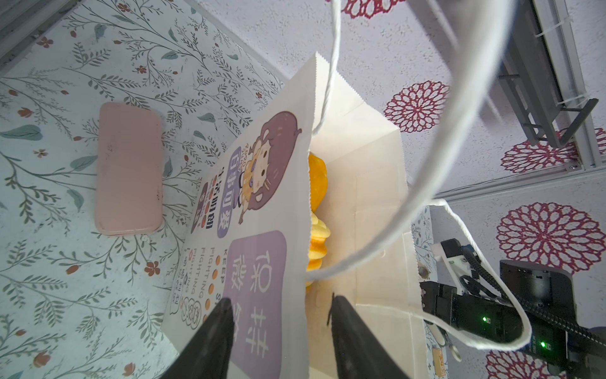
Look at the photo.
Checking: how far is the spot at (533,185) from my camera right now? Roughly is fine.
about 71 cm

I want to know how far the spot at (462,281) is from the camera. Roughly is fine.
about 38 cm

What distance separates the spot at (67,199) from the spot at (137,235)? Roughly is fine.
about 8 cm

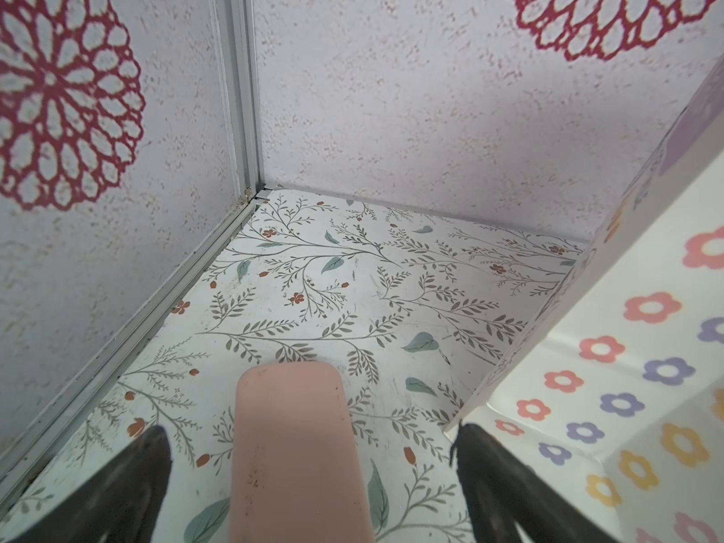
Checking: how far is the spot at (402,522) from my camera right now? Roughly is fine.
about 18 cm

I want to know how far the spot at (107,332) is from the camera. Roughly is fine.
about 27 cm

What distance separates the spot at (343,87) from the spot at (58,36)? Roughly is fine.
about 29 cm

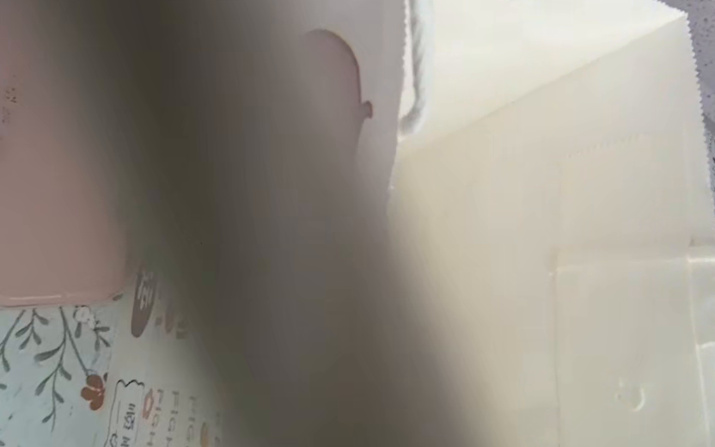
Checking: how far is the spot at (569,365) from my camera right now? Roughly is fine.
about 19 cm

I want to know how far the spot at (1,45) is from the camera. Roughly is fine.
about 30 cm

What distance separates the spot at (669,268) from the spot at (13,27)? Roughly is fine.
about 32 cm

